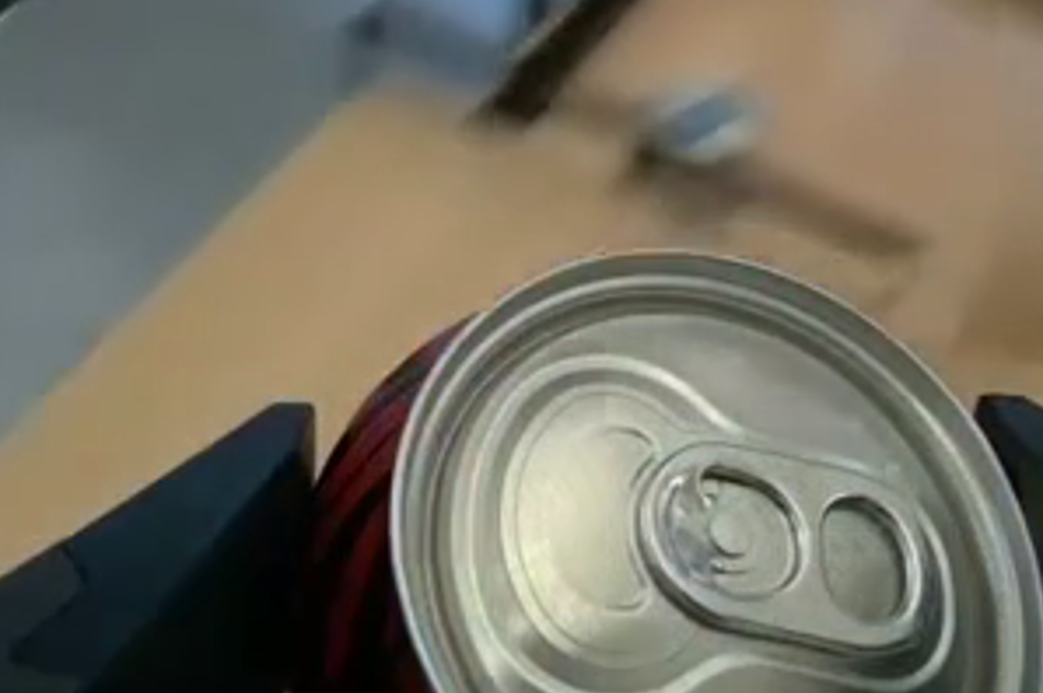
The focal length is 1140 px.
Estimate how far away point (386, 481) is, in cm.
9.4
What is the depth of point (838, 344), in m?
0.10
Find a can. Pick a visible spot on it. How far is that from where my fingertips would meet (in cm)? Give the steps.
Where the fingertips would meet: pixel (608, 451), depth ~ 11.0 cm
Can: pixel (677, 631), depth ~ 8.5 cm
Ahead = object depth - fingertip depth = 8.5 - 11.0 = -2.5 cm
Right of the fingertips ~ 0.3 cm
Down from the fingertips ~ 1.0 cm
Total distance = sqrt(ahead**2 + right**2 + down**2) = sqrt((-2.5)**2 + 0.3**2 + 1.0**2) = 2.7 cm
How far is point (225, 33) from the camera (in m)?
1.97
